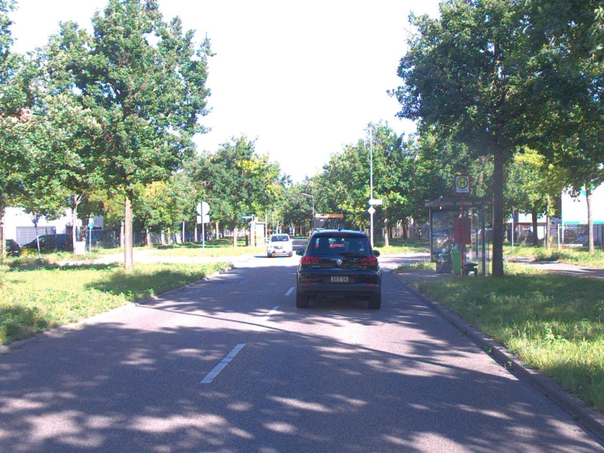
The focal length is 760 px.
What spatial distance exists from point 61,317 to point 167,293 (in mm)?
6969

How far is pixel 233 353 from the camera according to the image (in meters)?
10.1

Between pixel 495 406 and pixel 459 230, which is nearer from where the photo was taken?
pixel 495 406

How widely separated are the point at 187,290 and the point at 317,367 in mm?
14607

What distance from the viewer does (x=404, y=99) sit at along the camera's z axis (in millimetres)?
20978

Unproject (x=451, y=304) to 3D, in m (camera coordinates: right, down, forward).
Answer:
(3.06, 1.52, 15.37)

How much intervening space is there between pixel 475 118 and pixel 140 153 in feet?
42.0

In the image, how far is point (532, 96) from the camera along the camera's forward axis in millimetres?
19356

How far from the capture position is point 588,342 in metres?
8.85

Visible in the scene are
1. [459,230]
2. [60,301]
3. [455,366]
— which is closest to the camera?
[455,366]

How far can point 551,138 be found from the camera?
22649mm

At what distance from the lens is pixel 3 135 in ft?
56.0

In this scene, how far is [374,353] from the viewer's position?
10061 millimetres

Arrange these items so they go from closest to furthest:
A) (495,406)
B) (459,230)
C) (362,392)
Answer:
(495,406)
(362,392)
(459,230)

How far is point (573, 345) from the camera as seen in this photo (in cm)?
868

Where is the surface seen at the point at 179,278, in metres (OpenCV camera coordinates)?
(-4.24, 1.72, 26.77)

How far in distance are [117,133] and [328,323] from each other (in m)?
16.0

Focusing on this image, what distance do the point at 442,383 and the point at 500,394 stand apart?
2.39 feet

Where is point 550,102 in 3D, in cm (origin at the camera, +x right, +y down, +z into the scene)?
(780, -374, 2350)

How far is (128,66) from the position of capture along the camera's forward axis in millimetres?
27213

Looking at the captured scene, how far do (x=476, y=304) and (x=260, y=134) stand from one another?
2153 inches

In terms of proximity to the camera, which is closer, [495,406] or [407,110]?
[495,406]

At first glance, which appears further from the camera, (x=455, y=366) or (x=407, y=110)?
(x=407, y=110)
